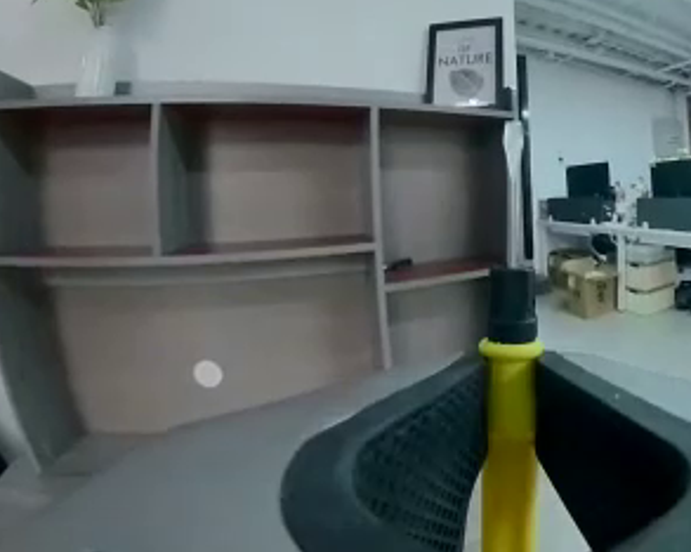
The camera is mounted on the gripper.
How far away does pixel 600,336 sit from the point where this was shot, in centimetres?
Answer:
I'd estimate 226.0 centimetres.
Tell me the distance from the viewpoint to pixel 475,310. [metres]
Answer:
Roughly 0.752 metres.
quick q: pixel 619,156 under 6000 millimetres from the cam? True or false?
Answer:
true
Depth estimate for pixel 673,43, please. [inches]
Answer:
I'd estimate 84.5 inches.
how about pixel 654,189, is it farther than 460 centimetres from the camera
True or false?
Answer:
false
